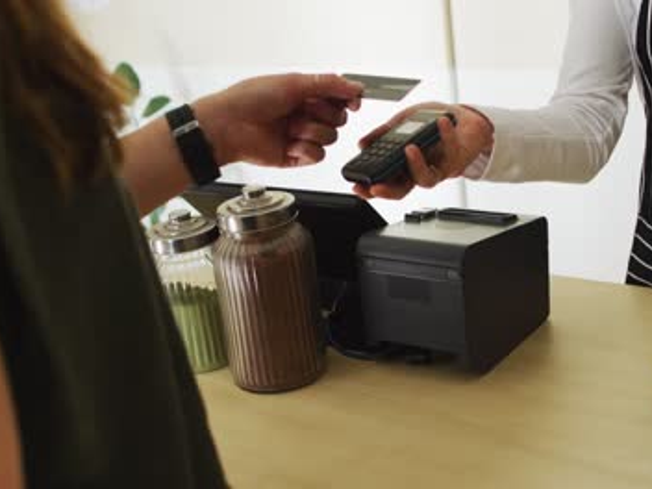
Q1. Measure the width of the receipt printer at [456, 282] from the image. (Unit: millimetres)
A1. 157 millimetres.

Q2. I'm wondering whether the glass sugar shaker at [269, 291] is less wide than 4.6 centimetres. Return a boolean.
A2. False

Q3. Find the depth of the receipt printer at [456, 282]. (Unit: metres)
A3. 1.413 metres.

